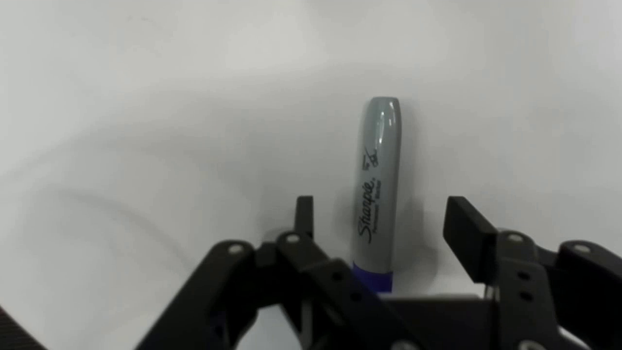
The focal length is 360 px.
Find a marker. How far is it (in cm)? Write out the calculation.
Location: (376, 189)
Edge pixels: (354, 192), (396, 195)
Size in the image = sqrt((396 - 354)^2 + (195 - 192)^2) = 42 px
Actual size: about 2.1 cm
Distance = focal length * actual size / size in the image = 360 * 2.1 / 42 = 18.0 cm
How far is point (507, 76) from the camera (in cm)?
18.2
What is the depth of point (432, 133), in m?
0.19
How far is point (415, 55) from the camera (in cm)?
17.7
